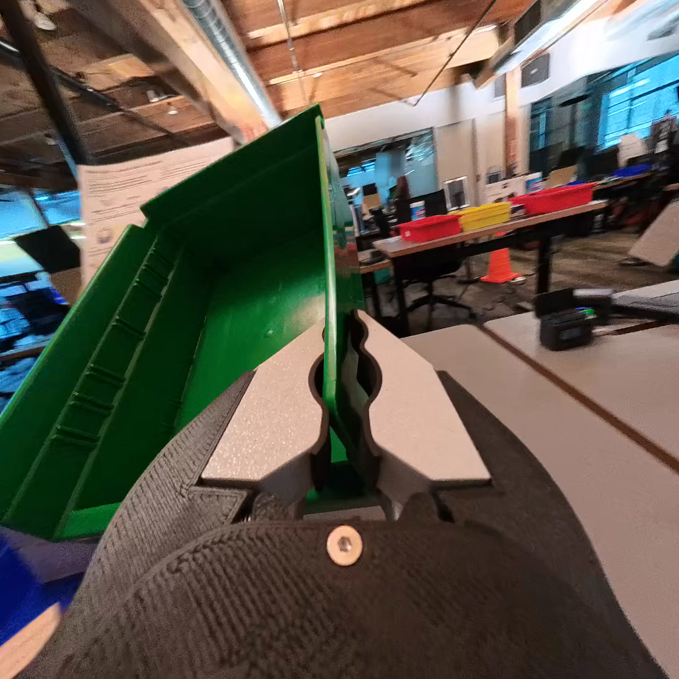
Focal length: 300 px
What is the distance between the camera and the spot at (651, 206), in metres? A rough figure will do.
Depth: 3.47 m.
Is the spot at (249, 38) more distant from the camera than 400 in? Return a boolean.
False
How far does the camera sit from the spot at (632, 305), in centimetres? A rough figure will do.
The camera is 56 cm from the spot at (632, 305).
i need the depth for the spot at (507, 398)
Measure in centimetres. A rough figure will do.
43 cm.
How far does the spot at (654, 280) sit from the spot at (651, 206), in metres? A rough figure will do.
The distance is about 1.99 m.
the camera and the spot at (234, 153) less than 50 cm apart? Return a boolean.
True
